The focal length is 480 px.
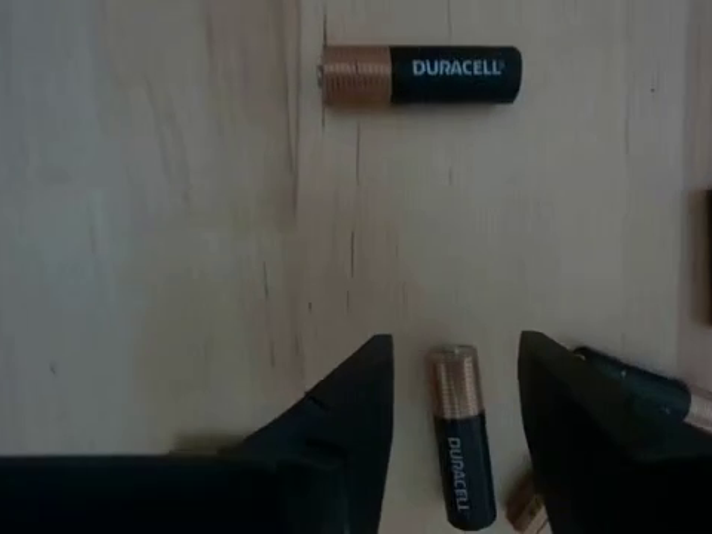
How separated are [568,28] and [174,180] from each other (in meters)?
0.112

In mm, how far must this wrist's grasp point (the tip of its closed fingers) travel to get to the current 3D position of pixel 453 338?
26

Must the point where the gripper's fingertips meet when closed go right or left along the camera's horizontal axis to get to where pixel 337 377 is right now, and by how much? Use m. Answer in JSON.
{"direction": "left", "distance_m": 0.023}

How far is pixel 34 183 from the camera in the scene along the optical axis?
0.123 meters

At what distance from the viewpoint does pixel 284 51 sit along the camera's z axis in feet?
0.403

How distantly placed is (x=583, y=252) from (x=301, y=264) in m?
0.079

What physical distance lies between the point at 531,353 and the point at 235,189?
0.082 metres

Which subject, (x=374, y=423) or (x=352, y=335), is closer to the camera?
(x=374, y=423)

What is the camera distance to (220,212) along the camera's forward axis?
12.6cm

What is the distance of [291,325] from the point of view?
0.425ft

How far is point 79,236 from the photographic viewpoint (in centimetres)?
12.5

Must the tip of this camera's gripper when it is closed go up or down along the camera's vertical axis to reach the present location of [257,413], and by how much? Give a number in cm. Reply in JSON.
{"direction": "down", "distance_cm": 2.0}

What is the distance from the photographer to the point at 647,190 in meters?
0.131

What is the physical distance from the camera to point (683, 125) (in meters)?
0.130

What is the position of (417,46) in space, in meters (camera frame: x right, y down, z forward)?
(0.015, -0.052, 0.114)

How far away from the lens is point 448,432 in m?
0.125

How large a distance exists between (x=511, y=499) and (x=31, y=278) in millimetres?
142

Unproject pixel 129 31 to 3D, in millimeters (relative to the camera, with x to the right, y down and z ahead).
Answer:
(-54, -57, 121)

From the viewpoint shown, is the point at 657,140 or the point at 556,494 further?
the point at 657,140

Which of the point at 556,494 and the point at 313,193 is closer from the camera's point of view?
the point at 556,494

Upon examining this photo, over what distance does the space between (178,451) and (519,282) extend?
0.337ft

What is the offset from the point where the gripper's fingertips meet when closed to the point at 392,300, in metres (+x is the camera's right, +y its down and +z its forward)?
(-0.010, -0.010, 0.023)

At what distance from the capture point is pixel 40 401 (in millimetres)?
128

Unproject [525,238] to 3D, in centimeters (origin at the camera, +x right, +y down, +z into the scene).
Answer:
(4.7, -0.8, 13.1)

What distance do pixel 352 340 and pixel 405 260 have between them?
0.085ft
